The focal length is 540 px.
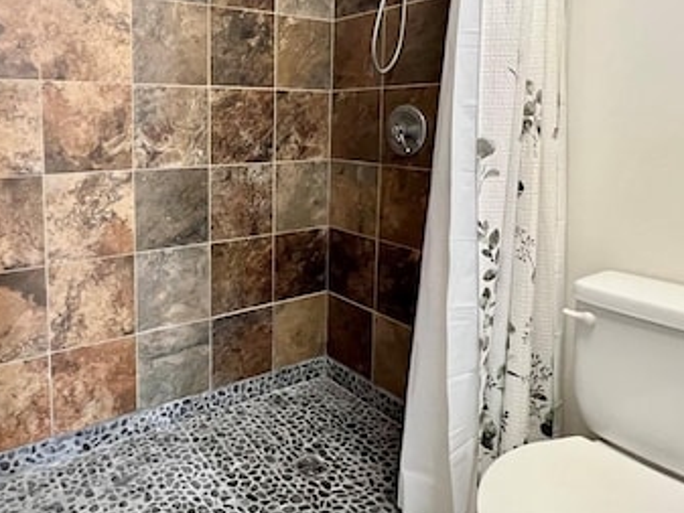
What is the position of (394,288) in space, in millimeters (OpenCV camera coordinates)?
(178, 104, 2187)

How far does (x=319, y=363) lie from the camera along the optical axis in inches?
99.9

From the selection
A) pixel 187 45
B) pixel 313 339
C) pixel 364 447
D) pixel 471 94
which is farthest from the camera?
pixel 313 339

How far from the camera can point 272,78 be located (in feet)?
6.80

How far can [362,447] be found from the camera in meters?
2.11

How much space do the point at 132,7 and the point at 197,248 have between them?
912 mm

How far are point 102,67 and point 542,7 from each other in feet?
4.36

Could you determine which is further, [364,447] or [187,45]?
[364,447]

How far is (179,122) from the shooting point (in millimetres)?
1840

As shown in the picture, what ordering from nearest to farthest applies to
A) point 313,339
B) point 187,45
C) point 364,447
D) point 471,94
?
point 471,94, point 187,45, point 364,447, point 313,339

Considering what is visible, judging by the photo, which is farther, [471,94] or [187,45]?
[187,45]

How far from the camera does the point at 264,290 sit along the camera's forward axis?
228cm

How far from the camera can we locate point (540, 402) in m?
1.73

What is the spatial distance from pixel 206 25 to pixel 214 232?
0.79 metres

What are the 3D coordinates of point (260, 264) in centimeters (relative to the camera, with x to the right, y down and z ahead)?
(-35, 2, 223)

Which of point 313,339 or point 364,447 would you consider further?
point 313,339

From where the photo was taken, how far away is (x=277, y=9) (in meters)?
2.01

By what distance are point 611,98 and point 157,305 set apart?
5.20 feet

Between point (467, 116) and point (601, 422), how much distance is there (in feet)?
2.73

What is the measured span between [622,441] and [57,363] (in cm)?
164

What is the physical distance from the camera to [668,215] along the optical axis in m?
1.51

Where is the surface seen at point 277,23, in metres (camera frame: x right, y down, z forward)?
(-0.26, -0.94, 2.02)

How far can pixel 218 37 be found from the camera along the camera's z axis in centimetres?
186
